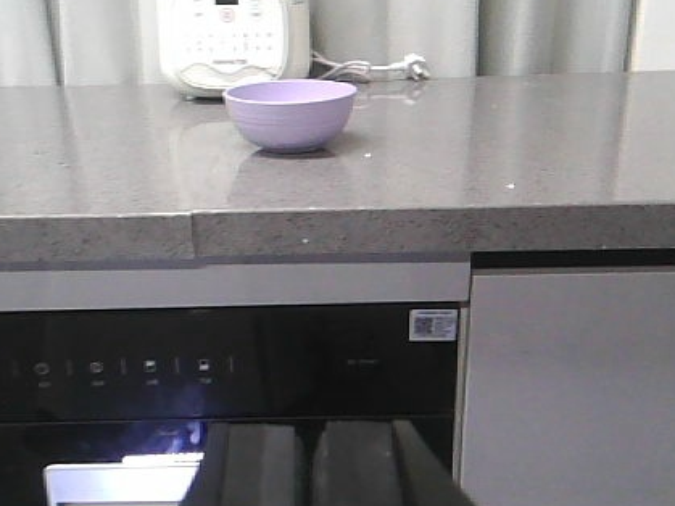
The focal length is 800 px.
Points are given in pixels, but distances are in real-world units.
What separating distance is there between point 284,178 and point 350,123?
236 mm

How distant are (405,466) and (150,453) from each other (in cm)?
67.5

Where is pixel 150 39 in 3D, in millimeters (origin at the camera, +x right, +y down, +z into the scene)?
(-283, -325, 1213)

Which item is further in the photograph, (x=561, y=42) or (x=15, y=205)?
(x=561, y=42)

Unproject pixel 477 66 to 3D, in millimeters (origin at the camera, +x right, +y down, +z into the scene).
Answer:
(215, -286, 1245)

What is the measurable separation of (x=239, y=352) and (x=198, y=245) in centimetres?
10.9

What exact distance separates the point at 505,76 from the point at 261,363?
707mm

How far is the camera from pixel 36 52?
3.997ft

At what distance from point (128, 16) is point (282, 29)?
0.320 metres

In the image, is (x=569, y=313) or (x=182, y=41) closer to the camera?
(x=569, y=313)

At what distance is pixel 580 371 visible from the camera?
690 millimetres

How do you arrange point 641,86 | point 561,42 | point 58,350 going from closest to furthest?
point 58,350 → point 641,86 → point 561,42

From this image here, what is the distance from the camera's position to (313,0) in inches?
47.20

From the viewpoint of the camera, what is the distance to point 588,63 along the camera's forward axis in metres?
1.248

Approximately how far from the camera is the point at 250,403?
2.341ft

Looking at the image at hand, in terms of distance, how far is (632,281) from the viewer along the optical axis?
661 mm

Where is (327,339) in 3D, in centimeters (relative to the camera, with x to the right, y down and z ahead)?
(-0.8, 7.5, 68.9)

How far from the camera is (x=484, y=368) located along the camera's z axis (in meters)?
0.689

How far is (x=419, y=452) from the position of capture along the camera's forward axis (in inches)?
4.14

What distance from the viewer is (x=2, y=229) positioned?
63.4cm

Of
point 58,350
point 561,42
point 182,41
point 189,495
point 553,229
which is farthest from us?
point 561,42

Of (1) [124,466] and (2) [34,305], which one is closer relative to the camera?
(2) [34,305]

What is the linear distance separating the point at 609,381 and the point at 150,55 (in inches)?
33.46
